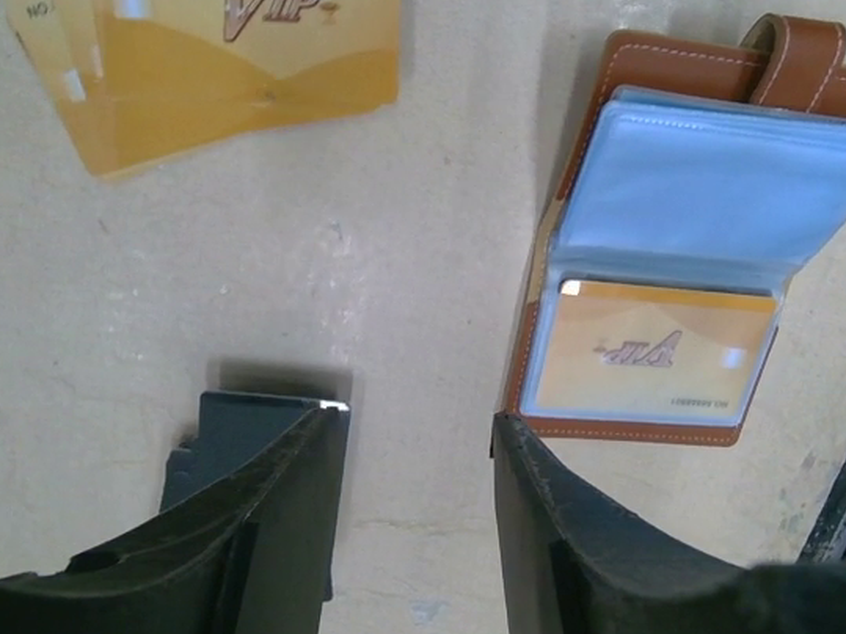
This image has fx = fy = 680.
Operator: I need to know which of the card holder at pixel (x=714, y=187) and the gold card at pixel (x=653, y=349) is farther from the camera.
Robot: the gold card
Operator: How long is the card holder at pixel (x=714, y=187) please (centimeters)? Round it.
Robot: 16 cm
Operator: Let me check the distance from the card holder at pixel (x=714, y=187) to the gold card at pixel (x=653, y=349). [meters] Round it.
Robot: 0.07 m
